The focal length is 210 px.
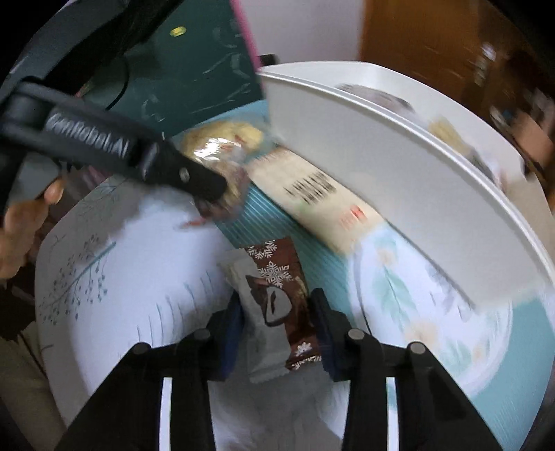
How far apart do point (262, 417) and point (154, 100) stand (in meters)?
0.582

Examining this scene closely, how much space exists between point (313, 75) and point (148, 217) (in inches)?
9.48

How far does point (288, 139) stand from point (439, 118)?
0.821 feet

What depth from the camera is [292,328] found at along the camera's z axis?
9.4cm

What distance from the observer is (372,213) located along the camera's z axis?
0.153 meters

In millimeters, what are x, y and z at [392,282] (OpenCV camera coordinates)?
(81, 31, 132)

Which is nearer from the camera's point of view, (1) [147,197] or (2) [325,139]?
(2) [325,139]

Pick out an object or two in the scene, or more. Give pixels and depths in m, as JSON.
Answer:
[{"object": "brown bar", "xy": [288, 288], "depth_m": 0.101}, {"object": "grey bar", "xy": [264, 323], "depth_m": 0.093}, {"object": "bin", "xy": [382, 180], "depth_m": 0.140}]

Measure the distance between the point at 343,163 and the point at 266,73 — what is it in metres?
0.114

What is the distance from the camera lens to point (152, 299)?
127 mm

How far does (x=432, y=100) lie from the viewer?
0.203 m

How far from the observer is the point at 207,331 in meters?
0.074

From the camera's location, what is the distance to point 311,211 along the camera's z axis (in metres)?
0.149

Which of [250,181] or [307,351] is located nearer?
[307,351]

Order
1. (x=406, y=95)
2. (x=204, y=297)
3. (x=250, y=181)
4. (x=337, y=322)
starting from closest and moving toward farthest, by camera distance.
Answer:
(x=337, y=322)
(x=204, y=297)
(x=250, y=181)
(x=406, y=95)

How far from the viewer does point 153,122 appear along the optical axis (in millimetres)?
386

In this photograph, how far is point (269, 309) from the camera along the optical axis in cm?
9.6

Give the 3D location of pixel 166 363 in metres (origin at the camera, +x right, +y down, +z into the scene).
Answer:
(-0.039, 0.044, 0.057)
